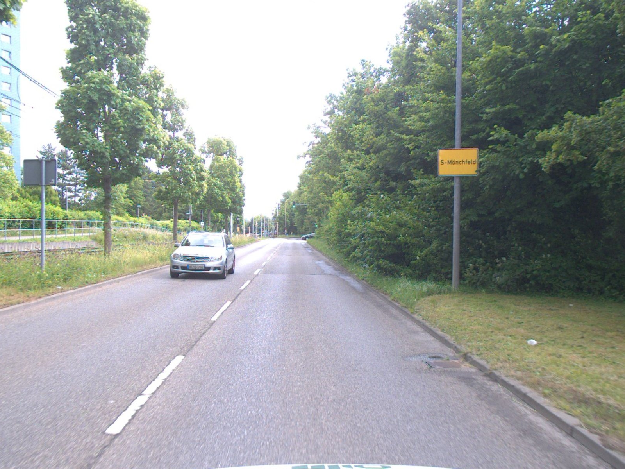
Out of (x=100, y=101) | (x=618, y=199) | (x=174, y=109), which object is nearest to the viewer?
(x=618, y=199)

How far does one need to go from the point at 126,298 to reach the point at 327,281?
7.42m

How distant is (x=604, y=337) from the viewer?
8.52 meters

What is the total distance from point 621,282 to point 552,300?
2289 millimetres

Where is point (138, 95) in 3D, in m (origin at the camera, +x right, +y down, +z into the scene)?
(-6.19, -4.71, 22.32)

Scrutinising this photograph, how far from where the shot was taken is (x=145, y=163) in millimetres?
21533

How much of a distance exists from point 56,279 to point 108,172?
727 centimetres

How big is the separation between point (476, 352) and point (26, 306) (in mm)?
8227

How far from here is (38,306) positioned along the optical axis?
39.6 ft

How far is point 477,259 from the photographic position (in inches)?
610

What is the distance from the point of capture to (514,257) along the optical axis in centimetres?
1493

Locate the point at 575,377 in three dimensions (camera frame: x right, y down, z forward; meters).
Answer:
(2.54, 1.32, 6.12)

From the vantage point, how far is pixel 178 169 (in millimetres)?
34918

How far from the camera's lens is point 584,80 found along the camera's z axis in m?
13.7

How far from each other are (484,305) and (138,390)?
7.46 m

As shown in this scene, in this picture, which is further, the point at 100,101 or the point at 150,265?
the point at 150,265

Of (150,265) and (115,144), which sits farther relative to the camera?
(150,265)

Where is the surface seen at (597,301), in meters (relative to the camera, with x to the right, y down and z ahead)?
(5.84, 1.31, 12.98)

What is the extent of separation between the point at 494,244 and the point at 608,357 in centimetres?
897

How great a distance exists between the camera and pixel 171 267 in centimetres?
2491

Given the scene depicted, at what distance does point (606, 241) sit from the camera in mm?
14520

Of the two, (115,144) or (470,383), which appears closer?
(470,383)

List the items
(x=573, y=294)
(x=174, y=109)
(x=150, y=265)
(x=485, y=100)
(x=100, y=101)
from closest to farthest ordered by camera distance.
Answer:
(x=573, y=294), (x=485, y=100), (x=100, y=101), (x=150, y=265), (x=174, y=109)
